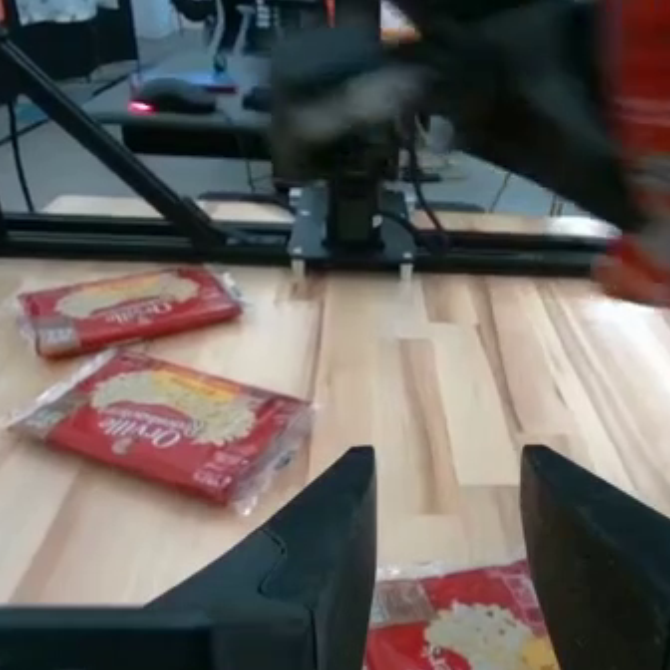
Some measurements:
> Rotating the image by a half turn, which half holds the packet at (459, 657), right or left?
left
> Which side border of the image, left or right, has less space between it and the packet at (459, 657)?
right
